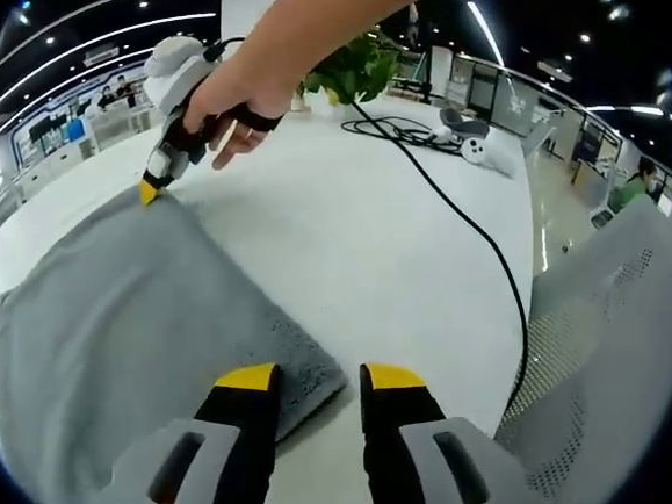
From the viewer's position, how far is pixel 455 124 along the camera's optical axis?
56.1cm

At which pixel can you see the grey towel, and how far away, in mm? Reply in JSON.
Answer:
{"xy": [129, 331], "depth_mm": 126}

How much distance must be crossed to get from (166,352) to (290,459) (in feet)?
0.330

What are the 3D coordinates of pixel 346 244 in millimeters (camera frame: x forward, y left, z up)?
(218, -9, 7)

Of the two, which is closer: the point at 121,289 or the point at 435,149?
the point at 121,289

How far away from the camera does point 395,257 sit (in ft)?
0.690

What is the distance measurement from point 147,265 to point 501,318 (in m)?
0.301

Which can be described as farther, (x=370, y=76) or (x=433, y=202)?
(x=370, y=76)

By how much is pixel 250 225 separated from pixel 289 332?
13.0cm

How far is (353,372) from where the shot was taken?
5.20 inches

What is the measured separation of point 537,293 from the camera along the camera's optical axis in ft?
0.609

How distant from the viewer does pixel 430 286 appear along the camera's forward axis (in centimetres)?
18.7

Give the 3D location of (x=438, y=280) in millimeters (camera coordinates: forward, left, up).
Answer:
(193, -85, -23)

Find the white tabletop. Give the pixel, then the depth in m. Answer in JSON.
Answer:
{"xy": [373, 238], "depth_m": 0.228}

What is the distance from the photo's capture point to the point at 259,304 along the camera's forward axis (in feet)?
0.496

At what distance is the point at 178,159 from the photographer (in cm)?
19.7

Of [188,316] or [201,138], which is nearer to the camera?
[188,316]

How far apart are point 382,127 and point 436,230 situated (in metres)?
0.452

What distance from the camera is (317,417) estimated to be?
0.361ft
